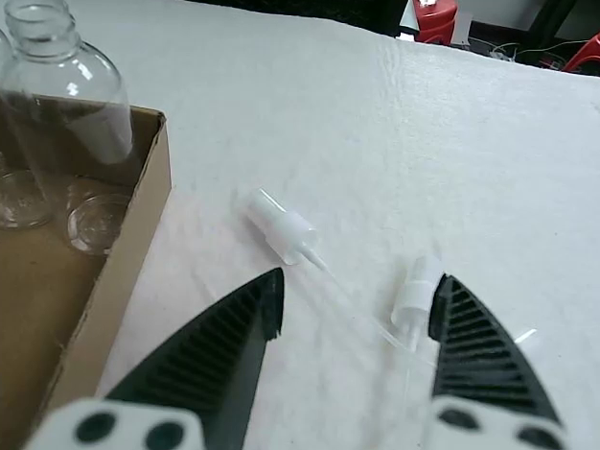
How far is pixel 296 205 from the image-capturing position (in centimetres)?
25.0

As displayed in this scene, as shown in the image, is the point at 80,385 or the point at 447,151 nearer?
the point at 80,385

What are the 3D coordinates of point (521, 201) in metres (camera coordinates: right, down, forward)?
(0.141, -0.015, 0.280)

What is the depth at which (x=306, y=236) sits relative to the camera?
22.1 cm

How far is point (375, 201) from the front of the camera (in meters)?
0.261

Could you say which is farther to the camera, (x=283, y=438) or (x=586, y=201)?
(x=586, y=201)

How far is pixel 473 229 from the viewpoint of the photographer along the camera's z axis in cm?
26.0

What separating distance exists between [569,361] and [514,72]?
257mm

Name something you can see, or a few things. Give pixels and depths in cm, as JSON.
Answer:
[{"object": "shallow brown cardboard box", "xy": [138, 232], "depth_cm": 19.2}]

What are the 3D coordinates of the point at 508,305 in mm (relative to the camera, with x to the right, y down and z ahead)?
(110, 42, 232)

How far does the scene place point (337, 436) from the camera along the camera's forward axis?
0.594 feet

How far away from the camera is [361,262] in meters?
0.233

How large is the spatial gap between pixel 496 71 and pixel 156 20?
28.2 centimetres

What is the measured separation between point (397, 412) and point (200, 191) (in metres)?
0.150

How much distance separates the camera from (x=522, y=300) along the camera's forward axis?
23.5 centimetres

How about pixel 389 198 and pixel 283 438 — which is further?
pixel 389 198

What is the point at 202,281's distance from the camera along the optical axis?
21.2 cm

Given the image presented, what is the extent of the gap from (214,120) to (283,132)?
46mm
